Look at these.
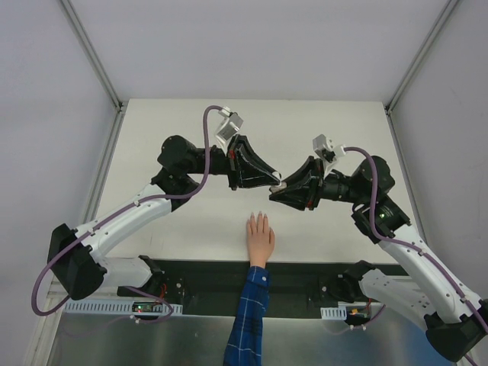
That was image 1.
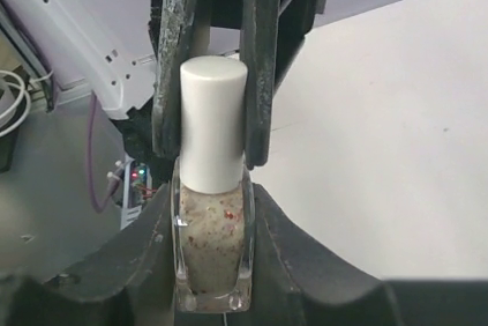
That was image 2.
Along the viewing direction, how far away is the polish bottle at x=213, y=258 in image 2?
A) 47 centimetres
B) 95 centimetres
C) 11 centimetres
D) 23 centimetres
C
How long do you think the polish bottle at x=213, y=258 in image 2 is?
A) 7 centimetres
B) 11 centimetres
A
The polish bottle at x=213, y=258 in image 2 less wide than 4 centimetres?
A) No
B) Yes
B
